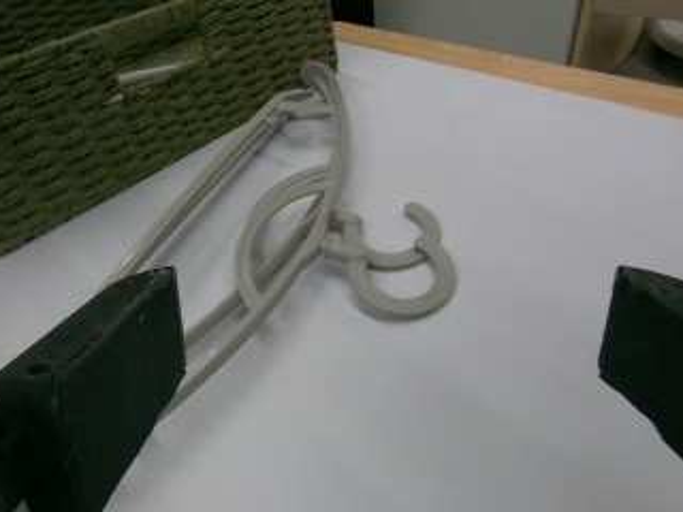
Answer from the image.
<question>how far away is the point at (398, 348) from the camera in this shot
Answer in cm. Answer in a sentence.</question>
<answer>The distance between the lens and the point at (398, 348) is 25 centimetres.</answer>
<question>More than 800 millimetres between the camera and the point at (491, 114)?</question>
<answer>no</answer>
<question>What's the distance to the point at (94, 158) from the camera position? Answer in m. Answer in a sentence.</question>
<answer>The camera is separated from the point at (94, 158) by 0.37 metres.</answer>
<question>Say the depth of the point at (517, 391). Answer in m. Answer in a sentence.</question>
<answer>Relative to the camera, the point at (517, 391) sits at a depth of 0.22 metres.</answer>
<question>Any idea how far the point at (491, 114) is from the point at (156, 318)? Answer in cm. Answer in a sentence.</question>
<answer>In the real scene, the point at (491, 114) and the point at (156, 318) are separated by 39 centimetres, point to point.</answer>
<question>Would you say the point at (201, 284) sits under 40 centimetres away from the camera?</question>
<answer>yes</answer>
